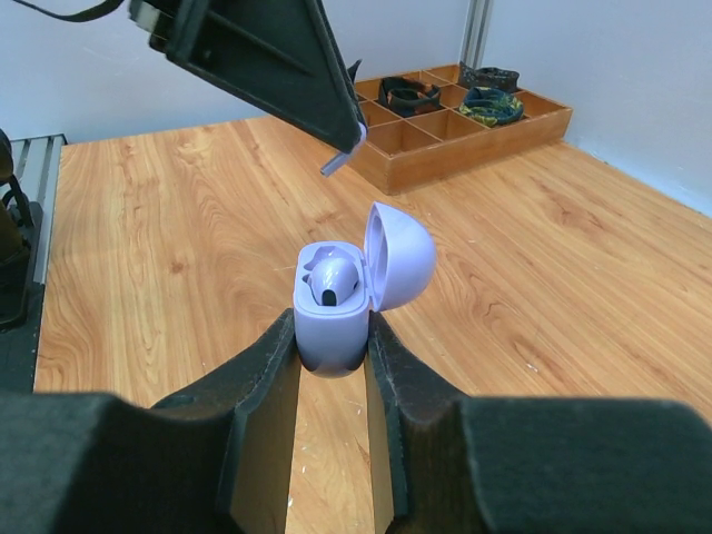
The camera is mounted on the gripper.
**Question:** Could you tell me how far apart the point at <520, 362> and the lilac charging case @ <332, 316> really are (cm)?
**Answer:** 28.1 centimeters

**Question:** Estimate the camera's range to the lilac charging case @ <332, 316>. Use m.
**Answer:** 0.108 meters

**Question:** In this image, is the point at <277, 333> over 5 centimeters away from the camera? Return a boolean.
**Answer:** true

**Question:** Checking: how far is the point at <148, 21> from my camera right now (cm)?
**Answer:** 16.3 centimeters

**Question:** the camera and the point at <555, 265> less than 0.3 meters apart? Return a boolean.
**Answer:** false

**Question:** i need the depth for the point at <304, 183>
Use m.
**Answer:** 0.552 meters

